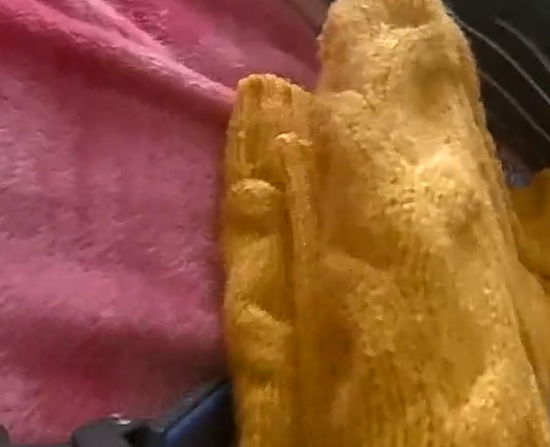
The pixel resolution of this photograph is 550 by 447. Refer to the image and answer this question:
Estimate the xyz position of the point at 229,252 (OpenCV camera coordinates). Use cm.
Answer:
(-1.2, 0.7, 16.2)

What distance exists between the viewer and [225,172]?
186 millimetres

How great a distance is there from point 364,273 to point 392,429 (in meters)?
0.030

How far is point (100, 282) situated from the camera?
0.486 feet

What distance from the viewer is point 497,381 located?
0.100 m

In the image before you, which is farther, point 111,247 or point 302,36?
point 302,36

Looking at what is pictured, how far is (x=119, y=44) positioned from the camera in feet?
0.621

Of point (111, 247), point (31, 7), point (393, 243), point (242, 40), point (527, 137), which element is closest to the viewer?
point (393, 243)

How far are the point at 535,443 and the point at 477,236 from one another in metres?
0.044

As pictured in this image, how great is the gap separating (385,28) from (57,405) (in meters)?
0.122

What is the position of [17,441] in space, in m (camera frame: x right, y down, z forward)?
(-0.054, 0.043, 0.117)

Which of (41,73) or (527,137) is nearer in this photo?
(41,73)

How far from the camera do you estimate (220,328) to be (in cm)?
16.1

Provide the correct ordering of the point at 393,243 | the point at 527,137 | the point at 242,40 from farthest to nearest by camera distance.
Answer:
the point at 527,137
the point at 242,40
the point at 393,243

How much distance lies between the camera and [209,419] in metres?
0.128

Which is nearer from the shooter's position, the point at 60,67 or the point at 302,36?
the point at 60,67

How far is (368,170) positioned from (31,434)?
0.088 metres

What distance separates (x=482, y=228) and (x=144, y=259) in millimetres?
84

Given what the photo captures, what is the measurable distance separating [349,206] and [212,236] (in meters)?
0.063

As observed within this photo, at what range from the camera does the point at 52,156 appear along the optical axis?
0.159 meters

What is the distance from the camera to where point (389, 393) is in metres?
0.098

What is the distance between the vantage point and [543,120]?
0.278 m

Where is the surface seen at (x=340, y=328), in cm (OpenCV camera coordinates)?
(1.1, 1.9, 11.1)
